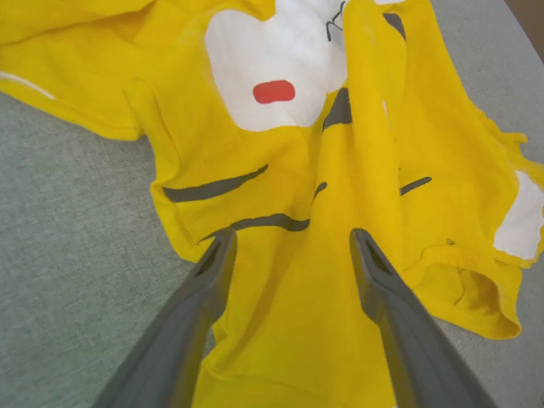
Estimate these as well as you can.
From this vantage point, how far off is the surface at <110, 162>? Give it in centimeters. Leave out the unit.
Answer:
14.4
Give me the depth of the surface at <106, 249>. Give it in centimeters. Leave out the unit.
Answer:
13.3
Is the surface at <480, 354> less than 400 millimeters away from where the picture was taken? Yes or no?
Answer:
yes
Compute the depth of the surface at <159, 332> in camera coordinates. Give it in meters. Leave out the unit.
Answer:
0.065
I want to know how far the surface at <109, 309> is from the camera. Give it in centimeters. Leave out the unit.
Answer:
12.7
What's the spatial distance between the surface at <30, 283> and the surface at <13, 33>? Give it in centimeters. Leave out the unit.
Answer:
12.1
